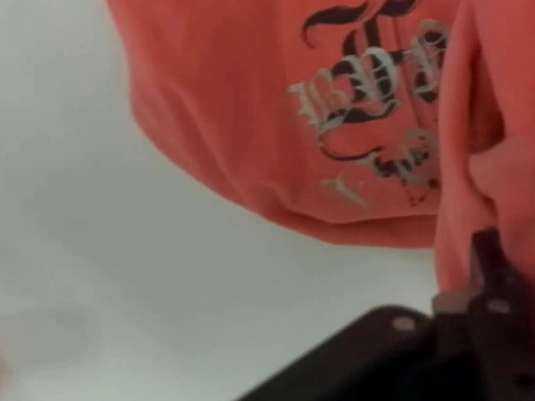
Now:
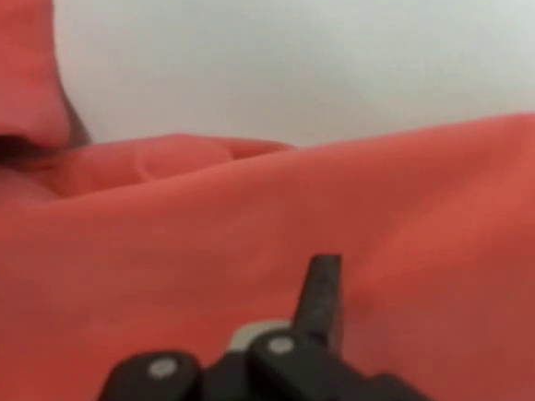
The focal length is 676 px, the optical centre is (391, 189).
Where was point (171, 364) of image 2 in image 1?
on the gripper
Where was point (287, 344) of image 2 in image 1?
on the gripper
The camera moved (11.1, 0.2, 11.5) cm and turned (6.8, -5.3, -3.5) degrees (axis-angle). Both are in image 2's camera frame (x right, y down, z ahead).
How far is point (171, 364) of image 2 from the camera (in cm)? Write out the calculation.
In image 1: it moves with the camera, so can't triangulate
Depth ≈ 10.8 cm
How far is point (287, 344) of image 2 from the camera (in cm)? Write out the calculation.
In image 1: it moves with the camera, so can't triangulate
Depth ≈ 11.5 cm
